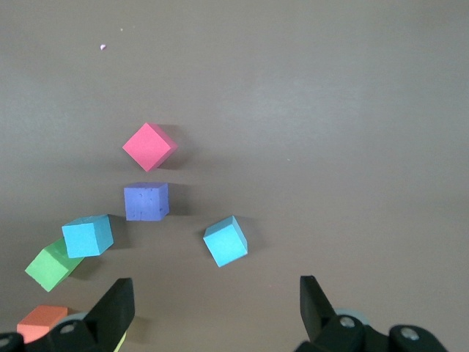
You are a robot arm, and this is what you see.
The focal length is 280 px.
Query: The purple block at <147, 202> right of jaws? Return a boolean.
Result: False
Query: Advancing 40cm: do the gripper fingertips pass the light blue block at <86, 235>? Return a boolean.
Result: True
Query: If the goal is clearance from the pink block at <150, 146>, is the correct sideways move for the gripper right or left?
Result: Right
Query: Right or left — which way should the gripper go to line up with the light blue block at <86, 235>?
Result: Left
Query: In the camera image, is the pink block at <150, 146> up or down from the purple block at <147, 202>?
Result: Up
